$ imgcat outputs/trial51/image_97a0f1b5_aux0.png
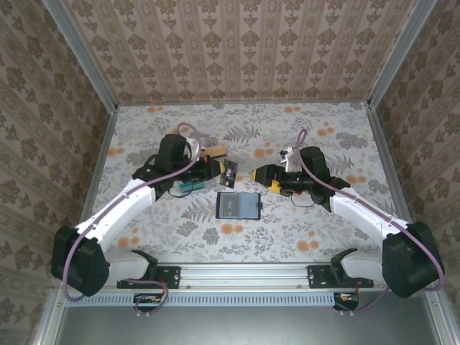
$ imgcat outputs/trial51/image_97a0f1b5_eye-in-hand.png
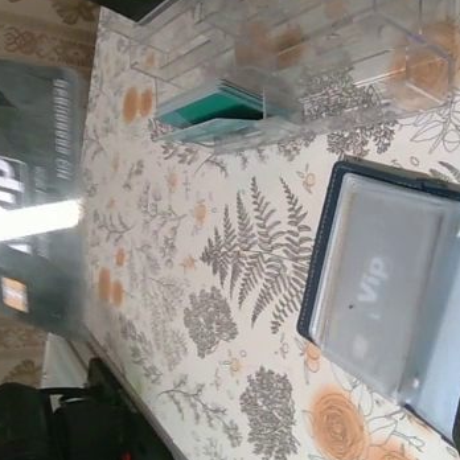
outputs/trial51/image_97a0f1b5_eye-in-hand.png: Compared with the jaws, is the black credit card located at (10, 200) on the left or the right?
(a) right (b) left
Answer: (b)
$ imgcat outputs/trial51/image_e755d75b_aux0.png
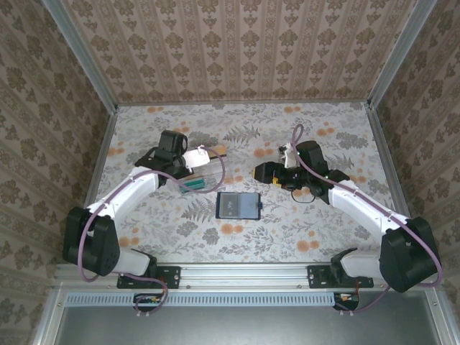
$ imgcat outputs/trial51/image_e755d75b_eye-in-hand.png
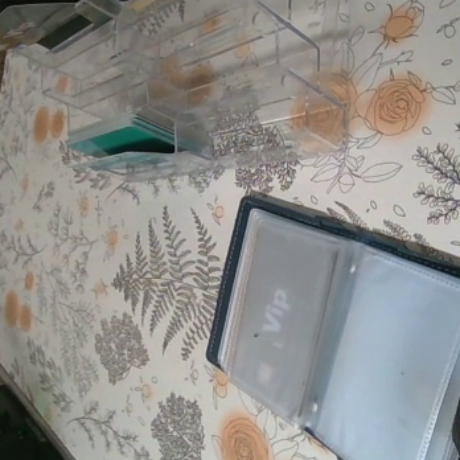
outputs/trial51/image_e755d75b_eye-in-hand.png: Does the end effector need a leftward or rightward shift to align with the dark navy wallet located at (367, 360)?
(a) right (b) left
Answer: (a)
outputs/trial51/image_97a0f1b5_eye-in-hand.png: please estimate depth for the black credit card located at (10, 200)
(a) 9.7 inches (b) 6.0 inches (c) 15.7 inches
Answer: (b)
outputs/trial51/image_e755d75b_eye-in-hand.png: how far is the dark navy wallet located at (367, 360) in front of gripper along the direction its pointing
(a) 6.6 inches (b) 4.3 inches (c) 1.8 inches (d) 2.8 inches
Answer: (b)
